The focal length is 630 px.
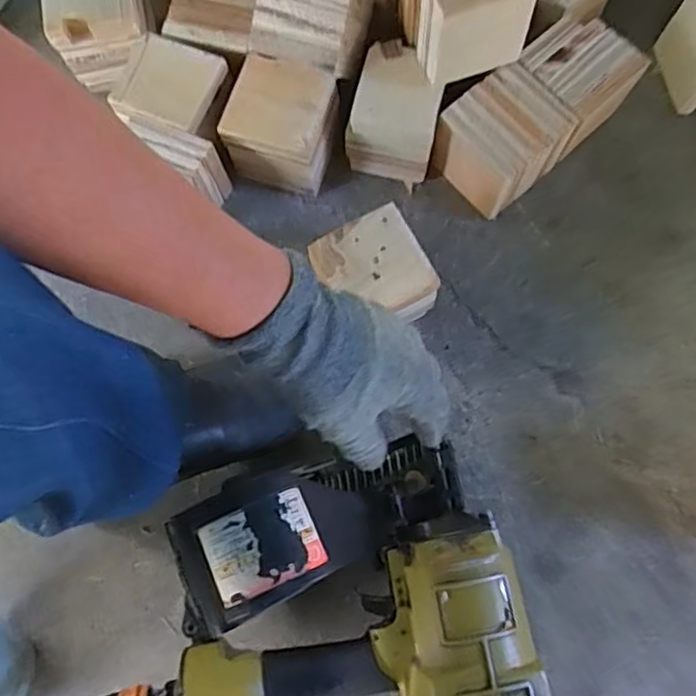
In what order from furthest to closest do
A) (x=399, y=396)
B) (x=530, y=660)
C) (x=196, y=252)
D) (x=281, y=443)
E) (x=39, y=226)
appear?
(x=281, y=443) → (x=530, y=660) → (x=399, y=396) → (x=196, y=252) → (x=39, y=226)

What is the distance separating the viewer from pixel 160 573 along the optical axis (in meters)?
0.618

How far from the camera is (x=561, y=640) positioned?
58.8 centimetres

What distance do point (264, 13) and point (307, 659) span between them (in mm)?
597

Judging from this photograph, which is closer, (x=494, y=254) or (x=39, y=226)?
(x=39, y=226)

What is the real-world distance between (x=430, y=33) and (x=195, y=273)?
0.393m

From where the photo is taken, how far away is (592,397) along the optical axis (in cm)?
64.4

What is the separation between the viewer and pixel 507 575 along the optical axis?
0.519 m

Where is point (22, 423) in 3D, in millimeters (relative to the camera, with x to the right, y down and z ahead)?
(-135, 31, 262)

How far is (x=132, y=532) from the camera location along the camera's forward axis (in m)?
0.625

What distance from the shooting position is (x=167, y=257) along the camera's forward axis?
301 millimetres

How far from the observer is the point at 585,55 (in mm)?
637

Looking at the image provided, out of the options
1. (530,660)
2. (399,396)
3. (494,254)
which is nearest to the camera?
(399,396)

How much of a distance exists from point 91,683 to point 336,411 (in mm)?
427

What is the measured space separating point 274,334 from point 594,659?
467mm

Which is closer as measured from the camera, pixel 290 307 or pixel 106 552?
pixel 290 307

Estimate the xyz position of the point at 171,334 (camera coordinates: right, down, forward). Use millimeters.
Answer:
(-182, -14, 648)

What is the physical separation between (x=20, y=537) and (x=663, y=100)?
85.1 cm

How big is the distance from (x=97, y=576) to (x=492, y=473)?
1.317ft

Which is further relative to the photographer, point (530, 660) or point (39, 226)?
point (530, 660)

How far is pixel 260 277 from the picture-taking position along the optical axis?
0.341 meters

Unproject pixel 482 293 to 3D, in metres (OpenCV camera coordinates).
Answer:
(0.144, -0.058, 0.674)

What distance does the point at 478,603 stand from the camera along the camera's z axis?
501 millimetres
